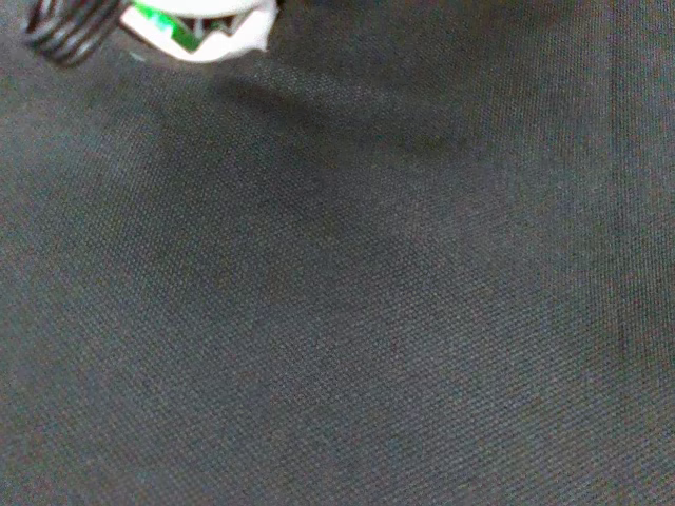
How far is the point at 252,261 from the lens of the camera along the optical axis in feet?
0.372

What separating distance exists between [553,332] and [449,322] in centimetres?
1.8

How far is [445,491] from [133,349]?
54 mm

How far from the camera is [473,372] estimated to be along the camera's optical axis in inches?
4.27

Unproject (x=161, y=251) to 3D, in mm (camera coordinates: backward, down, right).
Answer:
(-113, 0, -31)

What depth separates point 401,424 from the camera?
10.3 cm

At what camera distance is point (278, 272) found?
113mm

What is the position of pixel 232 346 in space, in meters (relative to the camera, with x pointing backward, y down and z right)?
(-0.106, 0.015, -0.018)

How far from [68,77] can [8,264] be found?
0.040m

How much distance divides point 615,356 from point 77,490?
8.9cm

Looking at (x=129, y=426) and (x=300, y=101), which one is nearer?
(x=129, y=426)

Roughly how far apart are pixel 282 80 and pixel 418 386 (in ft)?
0.222

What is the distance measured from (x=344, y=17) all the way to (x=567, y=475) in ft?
0.332

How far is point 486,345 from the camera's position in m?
0.111

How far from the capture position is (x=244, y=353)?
10.6 cm

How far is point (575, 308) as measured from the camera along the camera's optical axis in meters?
0.116

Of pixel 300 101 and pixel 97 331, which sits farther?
pixel 300 101

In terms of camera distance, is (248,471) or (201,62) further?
(201,62)

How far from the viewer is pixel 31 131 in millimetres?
121

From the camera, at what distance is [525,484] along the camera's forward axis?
3.98 inches

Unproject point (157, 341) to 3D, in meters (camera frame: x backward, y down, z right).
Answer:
(-0.106, 0.014, -0.030)
